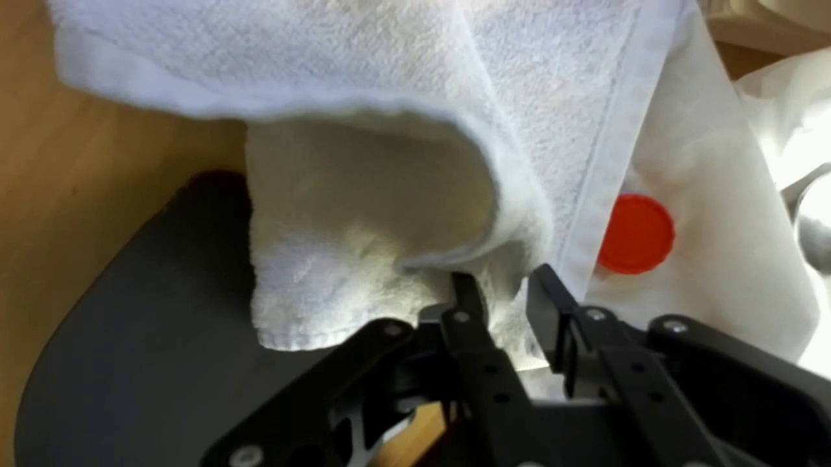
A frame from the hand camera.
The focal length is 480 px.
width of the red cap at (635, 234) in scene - 2.6 cm
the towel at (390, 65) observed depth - 13.5 cm
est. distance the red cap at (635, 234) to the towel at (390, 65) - 11.5 cm
